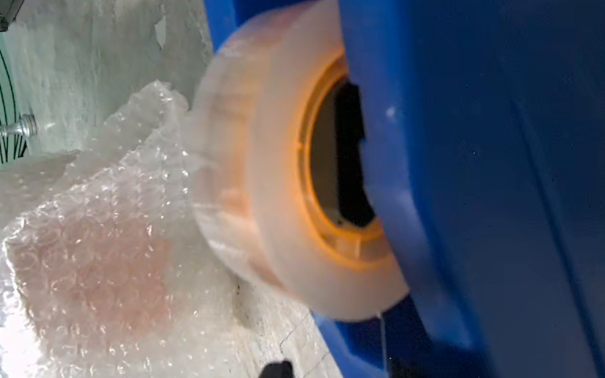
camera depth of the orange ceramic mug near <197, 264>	Not in this picture
estimated 3D distance, pixel <89, 0> to pixel <350, 3>	36.3 cm
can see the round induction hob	No
